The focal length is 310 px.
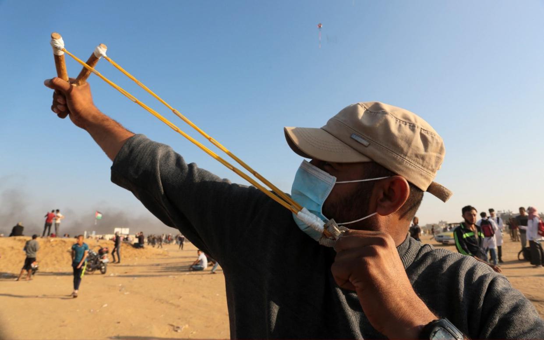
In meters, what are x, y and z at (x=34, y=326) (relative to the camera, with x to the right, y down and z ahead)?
(-5.79, 3.81, 7.51)

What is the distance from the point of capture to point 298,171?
1972 mm

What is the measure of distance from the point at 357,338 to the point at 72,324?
8629 mm

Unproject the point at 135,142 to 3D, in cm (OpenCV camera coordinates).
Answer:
(-82, -17, 185)

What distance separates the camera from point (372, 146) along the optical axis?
5.41 feet

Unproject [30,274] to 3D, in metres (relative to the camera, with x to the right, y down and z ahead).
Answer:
(-11.82, 5.13, 15.07)

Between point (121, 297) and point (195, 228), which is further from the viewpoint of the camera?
point (121, 297)

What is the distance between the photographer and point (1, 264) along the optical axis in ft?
62.3

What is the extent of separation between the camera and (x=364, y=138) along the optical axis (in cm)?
166

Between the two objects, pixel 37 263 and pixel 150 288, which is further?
pixel 37 263

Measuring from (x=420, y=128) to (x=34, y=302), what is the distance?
12704mm

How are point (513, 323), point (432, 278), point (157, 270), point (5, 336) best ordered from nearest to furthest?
point (513, 323) → point (432, 278) → point (5, 336) → point (157, 270)

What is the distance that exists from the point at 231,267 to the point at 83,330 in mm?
7501

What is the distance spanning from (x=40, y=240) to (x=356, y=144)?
27.8 meters

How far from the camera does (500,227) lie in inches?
550

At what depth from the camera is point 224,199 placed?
183 cm

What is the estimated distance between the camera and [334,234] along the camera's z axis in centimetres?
146

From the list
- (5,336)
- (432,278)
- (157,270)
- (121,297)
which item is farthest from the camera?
(157,270)

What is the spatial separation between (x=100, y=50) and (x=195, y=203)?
1.09 meters

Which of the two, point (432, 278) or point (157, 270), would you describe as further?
point (157, 270)

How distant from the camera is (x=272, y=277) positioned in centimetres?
163

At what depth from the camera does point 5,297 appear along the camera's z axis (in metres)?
10.7

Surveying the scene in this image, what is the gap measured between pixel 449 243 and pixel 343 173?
1082 inches
